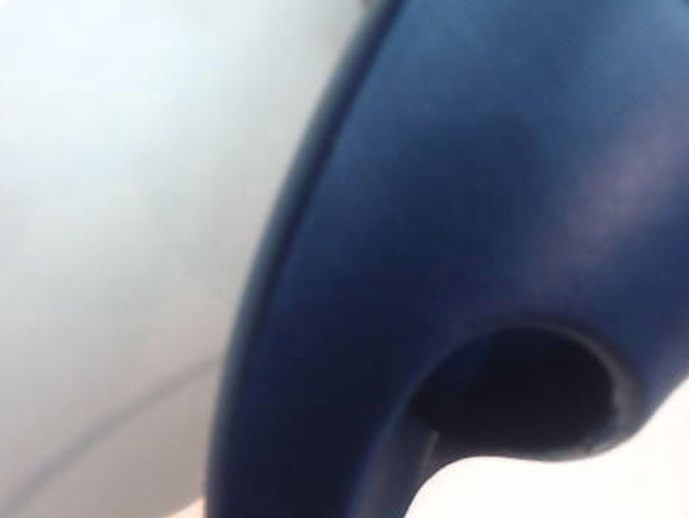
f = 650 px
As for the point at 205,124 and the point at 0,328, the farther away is the point at 205,124.
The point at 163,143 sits 7.2 in from the camera.
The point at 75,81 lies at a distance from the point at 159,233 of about 1.7 in.
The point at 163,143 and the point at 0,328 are 2.5 in apart.
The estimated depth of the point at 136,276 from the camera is 6.8 in.
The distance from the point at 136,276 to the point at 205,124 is 1.9 in.
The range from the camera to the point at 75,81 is 6.8 in.
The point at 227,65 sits 7.7 in from the camera.
